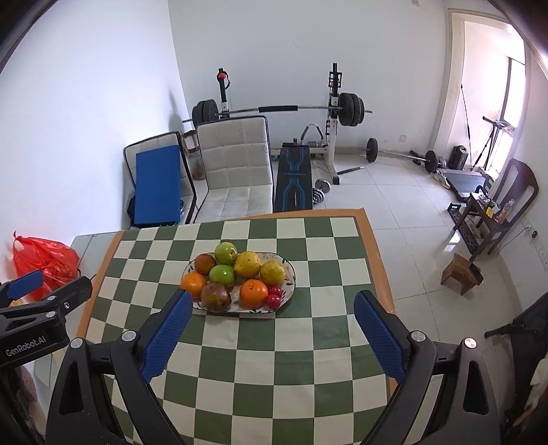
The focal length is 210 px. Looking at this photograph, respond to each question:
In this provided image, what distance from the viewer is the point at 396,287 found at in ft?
3.915

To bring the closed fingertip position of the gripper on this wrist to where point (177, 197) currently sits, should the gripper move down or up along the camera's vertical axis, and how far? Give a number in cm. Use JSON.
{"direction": "up", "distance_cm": 22.6}

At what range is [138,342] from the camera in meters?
0.067

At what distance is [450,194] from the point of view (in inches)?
69.73

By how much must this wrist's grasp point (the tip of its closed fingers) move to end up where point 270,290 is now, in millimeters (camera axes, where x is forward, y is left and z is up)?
(322, 6, -90)

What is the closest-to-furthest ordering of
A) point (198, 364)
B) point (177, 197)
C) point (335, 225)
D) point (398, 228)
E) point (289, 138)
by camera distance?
1. point (198, 364)
2. point (335, 225)
3. point (177, 197)
4. point (398, 228)
5. point (289, 138)

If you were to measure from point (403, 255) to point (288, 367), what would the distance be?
1367mm

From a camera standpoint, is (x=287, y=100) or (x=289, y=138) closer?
(x=287, y=100)

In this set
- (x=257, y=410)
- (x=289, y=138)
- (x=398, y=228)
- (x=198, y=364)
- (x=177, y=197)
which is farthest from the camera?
(x=289, y=138)

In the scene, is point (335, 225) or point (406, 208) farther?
point (406, 208)

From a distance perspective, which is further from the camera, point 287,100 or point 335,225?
point 287,100

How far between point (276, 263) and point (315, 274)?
111mm

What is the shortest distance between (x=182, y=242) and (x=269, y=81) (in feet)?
6.257

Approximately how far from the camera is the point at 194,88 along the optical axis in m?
1.718

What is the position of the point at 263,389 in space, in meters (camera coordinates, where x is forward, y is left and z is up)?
(0.336, 0.016, -0.313)

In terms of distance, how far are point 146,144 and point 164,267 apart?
35.29 inches

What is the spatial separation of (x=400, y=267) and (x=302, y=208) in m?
0.849

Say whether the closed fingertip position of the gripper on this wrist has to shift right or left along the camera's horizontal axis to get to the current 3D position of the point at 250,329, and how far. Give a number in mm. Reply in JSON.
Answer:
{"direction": "left", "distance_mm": 47}

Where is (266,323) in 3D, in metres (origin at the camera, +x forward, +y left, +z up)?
(0.433, 0.013, -0.200)

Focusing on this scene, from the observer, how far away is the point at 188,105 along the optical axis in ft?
6.108

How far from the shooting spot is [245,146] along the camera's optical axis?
1.092m

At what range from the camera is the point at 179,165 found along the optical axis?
105.4 cm

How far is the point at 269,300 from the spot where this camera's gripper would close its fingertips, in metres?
0.314

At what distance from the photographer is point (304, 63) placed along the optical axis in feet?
5.094

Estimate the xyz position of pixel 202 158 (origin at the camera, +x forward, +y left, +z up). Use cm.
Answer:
(113.1, 40.2, 43.2)

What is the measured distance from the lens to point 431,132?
75.91 inches

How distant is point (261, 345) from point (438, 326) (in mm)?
1290
